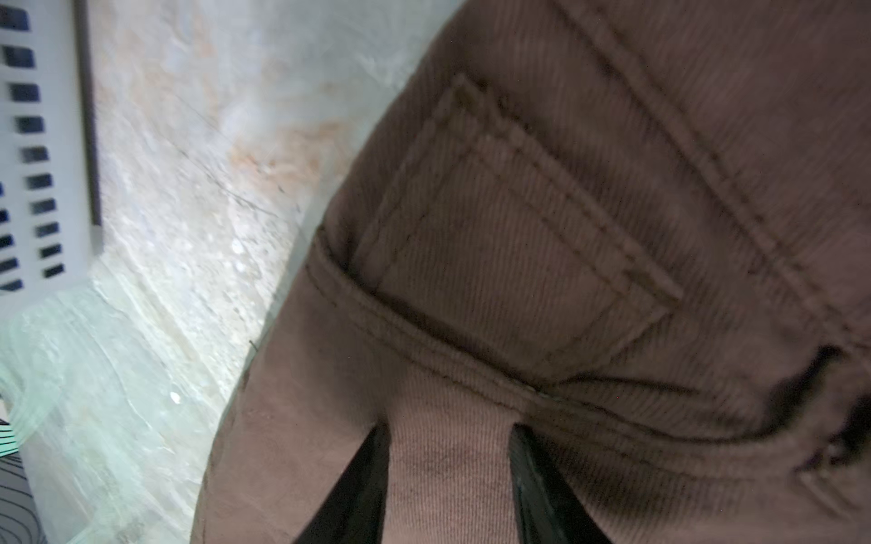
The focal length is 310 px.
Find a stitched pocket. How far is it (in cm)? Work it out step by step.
Pixel: (494, 254)
Opposite edges: (437, 336), (575, 182)
Span in the image = √((575 - 437)² + (336 - 182)²) = 207 px
Actual span ≈ 5.5 cm
Depth = focal length × actual span / span in the image = 310 × 5.5 / 207 = 8.2 cm
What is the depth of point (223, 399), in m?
0.158
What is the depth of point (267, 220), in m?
0.111
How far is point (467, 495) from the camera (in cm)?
10.6
